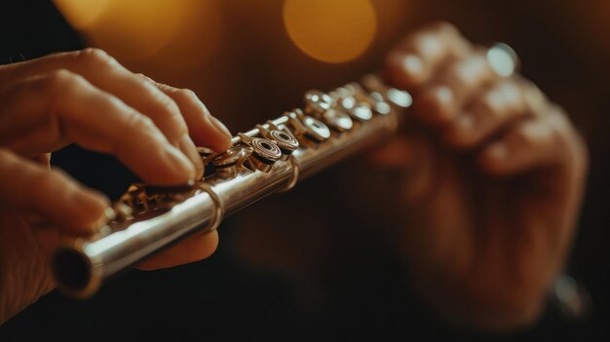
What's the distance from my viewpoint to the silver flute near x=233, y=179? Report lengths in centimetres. About 30.7 centimeters
